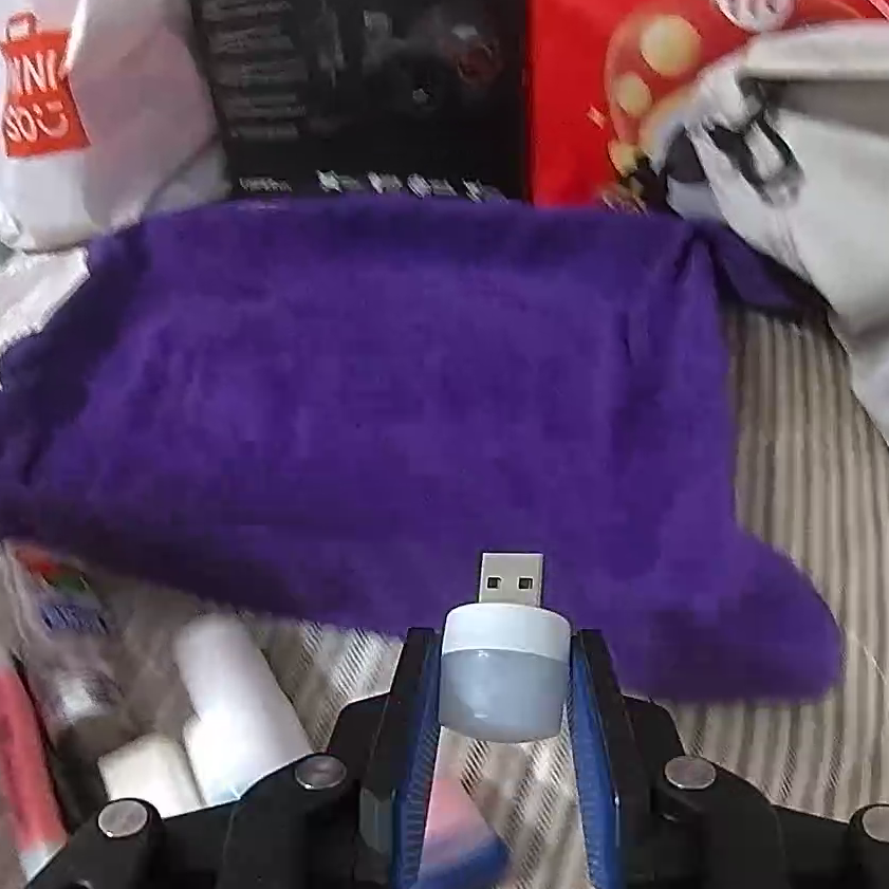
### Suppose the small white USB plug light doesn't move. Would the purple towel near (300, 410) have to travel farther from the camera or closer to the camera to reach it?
closer

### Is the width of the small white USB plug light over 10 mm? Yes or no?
Yes.

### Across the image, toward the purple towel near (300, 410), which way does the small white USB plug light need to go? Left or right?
left

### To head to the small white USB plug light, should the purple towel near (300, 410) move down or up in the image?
down

